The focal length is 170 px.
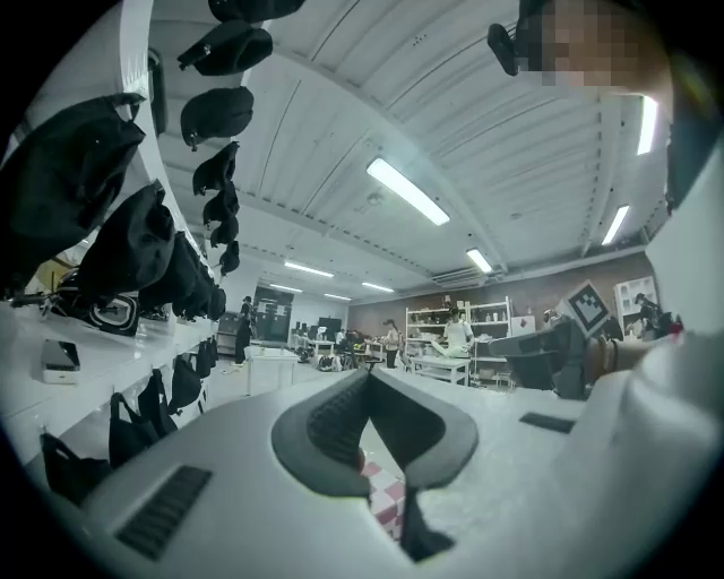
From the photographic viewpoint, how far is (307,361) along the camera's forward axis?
4906 millimetres

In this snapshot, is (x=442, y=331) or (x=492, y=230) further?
(x=442, y=331)

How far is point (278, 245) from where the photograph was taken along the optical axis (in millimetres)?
3644

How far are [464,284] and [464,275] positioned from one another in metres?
0.459

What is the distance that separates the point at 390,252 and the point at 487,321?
2788mm

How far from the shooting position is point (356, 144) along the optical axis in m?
1.401

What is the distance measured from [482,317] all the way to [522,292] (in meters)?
1.146

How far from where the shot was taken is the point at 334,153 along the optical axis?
1.516m

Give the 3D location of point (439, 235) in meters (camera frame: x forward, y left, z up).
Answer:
(2.863, -1.361, 0.899)

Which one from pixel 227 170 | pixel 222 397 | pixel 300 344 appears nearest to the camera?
pixel 227 170

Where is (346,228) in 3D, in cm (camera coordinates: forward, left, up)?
(292.3, 30.5, 100.3)

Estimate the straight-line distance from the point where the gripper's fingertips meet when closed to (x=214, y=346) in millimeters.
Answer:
1737

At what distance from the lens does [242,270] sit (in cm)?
405.3

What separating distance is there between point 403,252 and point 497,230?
188.3 centimetres

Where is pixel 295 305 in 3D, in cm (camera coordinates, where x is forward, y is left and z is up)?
(499.3, 208.6, -62.7)

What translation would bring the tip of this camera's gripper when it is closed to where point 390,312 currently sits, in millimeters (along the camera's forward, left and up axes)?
(5479, -888, -855)

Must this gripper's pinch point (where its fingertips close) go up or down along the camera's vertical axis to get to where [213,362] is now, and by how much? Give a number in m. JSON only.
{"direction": "down", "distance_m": 0.531}

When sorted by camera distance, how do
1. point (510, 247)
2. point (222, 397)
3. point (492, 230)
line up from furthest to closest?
point (510, 247)
point (492, 230)
point (222, 397)

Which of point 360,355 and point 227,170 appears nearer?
point 227,170

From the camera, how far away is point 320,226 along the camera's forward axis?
2734 millimetres

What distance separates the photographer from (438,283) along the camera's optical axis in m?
4.584

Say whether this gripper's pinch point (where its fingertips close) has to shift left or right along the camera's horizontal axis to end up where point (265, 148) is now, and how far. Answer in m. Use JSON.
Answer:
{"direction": "left", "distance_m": 1.072}

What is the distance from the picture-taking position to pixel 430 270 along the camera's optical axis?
175.47 inches

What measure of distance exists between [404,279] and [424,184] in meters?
3.588

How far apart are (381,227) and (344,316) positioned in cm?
391.2

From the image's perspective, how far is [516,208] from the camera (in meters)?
1.837

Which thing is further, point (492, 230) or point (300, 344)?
point (300, 344)
